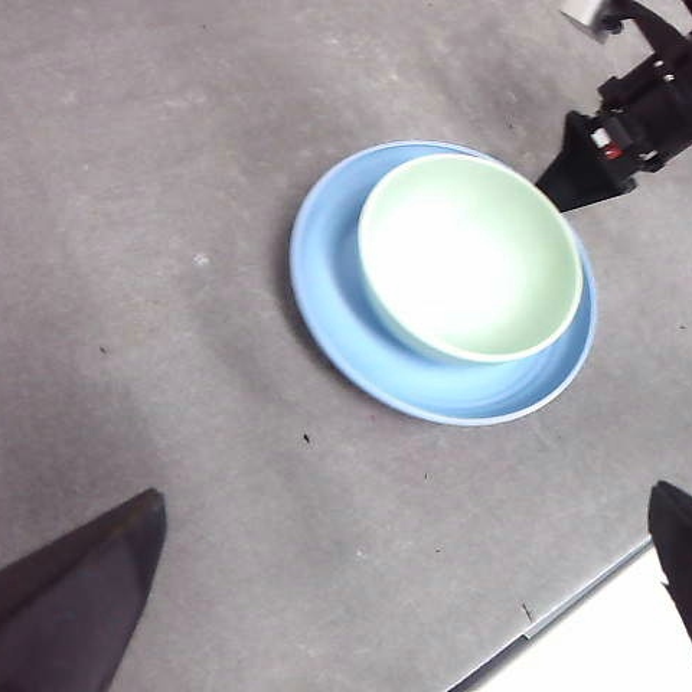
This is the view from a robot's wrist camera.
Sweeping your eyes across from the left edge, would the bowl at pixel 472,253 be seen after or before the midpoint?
after
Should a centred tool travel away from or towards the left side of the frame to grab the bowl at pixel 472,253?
away from
